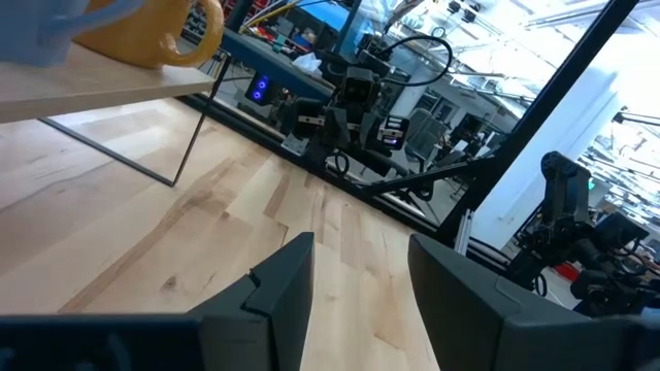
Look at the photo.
[request] Range to the blue mug located at [39, 22], in inches? Format: JSON
[reply] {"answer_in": 6.8}
[request] Q: lateral offset of the blue mug located at [39, 22] from the end effector's fingertips. In inches, please. Format: JSON Positive means left.
[reply] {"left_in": 6.5}
[request] Do we move right or left to line up with the yellow mug located at [136, 40]? Format: JSON
[reply] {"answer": "left"}
